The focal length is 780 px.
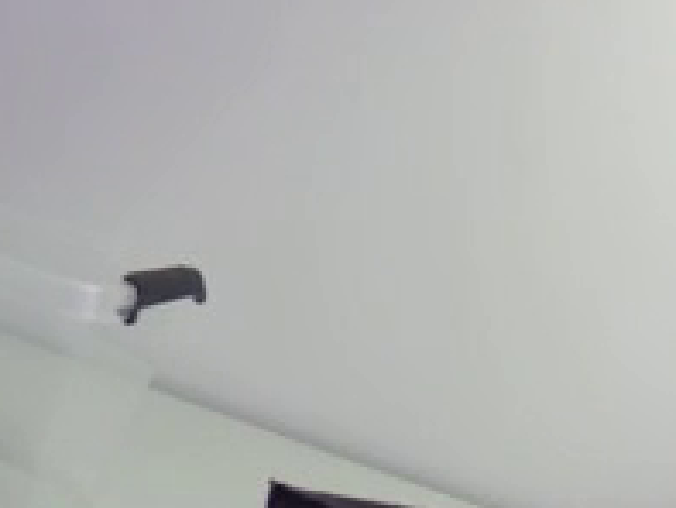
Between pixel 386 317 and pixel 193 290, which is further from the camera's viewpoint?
pixel 386 317

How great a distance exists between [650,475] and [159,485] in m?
0.534

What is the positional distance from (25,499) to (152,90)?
519mm

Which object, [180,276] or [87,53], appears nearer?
[180,276]

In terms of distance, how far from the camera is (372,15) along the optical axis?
0.768 metres

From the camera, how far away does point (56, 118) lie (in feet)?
2.637

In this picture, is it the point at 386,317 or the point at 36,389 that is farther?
the point at 386,317

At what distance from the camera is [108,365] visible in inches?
16.05

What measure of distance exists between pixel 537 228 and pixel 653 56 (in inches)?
8.65

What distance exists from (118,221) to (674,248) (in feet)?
1.947

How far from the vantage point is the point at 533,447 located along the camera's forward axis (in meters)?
0.794

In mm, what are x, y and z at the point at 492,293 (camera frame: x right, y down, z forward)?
(159, 37, 784)

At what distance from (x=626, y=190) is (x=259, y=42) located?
0.402 m

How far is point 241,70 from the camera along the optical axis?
2.565 ft

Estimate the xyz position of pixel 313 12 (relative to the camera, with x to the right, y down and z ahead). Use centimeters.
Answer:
(-1.3, -24.2, 77.2)

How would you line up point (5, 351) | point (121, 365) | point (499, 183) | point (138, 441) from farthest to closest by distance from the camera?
point (499, 183), point (138, 441), point (121, 365), point (5, 351)

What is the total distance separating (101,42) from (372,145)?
0.306 metres

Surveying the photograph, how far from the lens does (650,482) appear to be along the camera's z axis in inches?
30.94

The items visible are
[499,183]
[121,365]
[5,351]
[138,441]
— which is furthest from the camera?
[499,183]

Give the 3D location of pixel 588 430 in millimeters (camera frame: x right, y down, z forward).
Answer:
(276, 173, 787)

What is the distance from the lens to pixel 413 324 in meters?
0.792

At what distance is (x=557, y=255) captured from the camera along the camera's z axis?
0.775m

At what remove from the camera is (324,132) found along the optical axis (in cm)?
78.2
